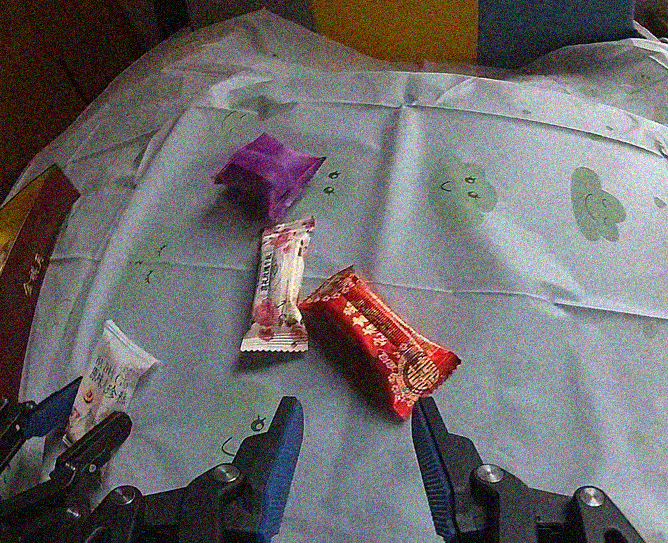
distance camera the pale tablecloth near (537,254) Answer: 0.178 m
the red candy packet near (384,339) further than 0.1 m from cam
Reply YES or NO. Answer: YES
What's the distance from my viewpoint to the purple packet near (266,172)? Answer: 0.212 m
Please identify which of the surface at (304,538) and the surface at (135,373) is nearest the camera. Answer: the surface at (304,538)
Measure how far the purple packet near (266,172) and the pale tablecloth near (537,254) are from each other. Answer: 0.169 m
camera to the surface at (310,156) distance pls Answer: 0.229 m
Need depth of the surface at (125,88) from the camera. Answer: 0.551 m
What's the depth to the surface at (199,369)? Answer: 0.177 m
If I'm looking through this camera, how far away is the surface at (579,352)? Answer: 0.144 m
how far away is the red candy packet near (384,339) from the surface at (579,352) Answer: 0.103 m
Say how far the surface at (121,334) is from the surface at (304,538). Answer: 0.158 m
